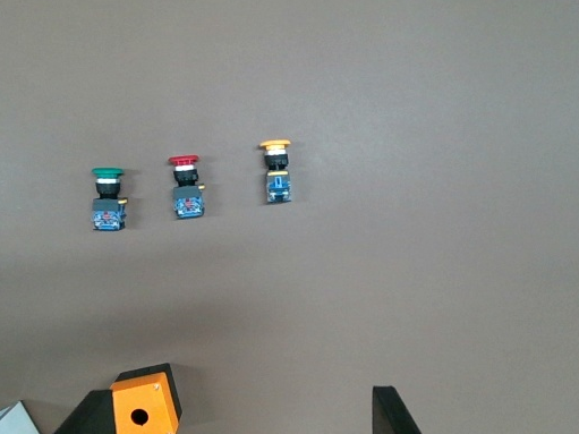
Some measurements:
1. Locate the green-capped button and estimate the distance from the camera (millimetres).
<109, 196>, 540mm
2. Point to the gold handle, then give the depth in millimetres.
I don't see the gold handle anywhere in the frame.
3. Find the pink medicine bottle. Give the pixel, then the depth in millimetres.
I can't find the pink medicine bottle in this picture.
